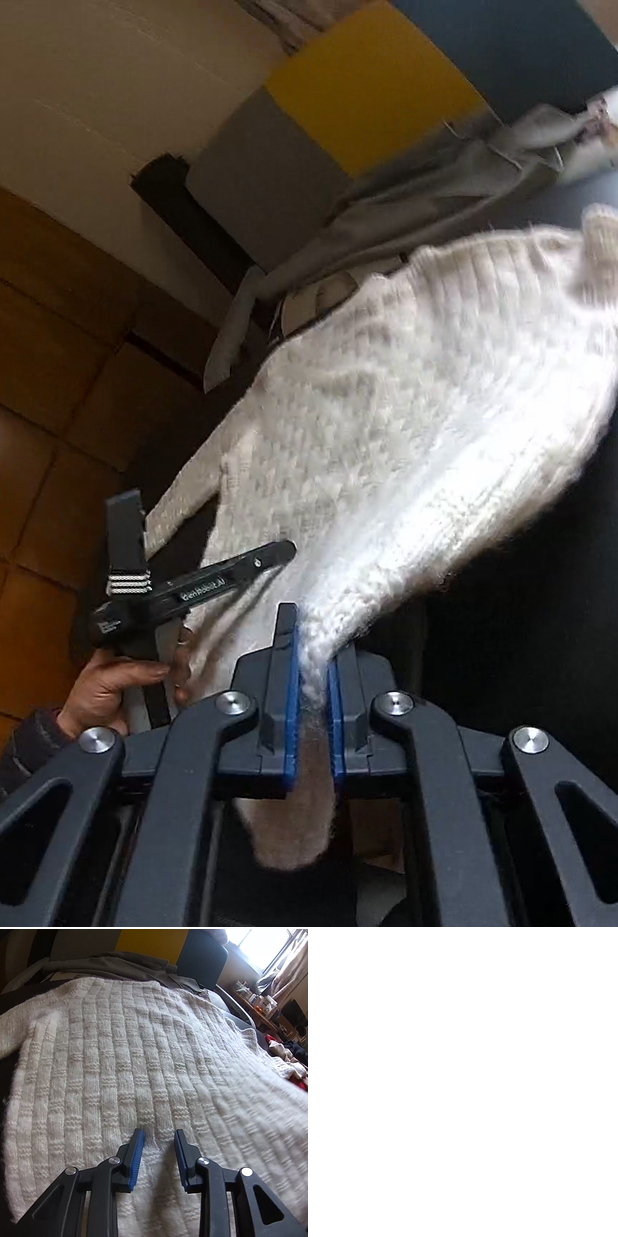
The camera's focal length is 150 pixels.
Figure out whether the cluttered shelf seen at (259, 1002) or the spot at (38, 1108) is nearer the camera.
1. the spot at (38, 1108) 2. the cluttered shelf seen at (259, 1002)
1
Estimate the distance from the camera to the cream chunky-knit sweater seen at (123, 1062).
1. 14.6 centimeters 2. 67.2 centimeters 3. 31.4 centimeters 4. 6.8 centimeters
1
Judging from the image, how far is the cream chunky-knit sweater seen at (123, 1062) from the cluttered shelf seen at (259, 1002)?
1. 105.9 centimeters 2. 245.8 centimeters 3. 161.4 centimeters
3
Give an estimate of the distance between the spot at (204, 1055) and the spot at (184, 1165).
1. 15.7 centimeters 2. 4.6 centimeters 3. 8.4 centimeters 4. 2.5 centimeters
1
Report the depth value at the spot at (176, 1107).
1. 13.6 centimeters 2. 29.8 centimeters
1
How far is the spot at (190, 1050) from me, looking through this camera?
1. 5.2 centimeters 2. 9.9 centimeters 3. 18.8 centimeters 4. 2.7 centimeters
3
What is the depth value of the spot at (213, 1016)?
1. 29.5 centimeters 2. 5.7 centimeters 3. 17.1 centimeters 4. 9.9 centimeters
1
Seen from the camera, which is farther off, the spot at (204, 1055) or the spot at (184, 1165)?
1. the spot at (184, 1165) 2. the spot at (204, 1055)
2
